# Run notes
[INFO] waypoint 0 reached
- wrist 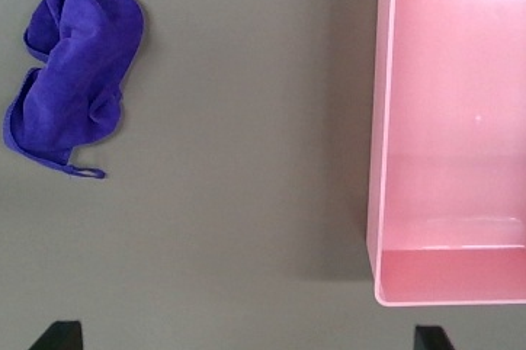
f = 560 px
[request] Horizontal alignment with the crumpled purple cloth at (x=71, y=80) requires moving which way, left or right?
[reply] left
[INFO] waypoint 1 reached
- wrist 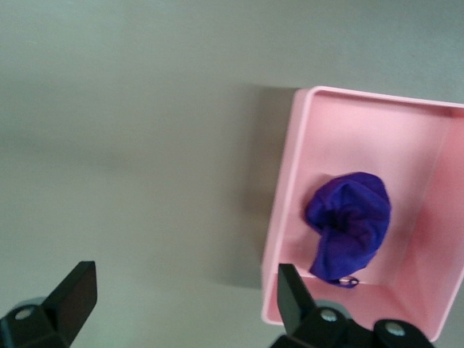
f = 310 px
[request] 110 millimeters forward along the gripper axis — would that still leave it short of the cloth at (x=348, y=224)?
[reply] yep
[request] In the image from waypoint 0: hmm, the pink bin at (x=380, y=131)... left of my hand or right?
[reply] right
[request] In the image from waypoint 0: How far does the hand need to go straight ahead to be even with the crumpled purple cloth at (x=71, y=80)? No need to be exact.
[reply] ~356 millimeters
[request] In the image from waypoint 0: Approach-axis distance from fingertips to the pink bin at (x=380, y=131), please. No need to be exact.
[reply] ~371 millimeters
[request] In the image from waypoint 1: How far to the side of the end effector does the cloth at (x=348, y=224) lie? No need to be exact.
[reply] 207 millimeters right
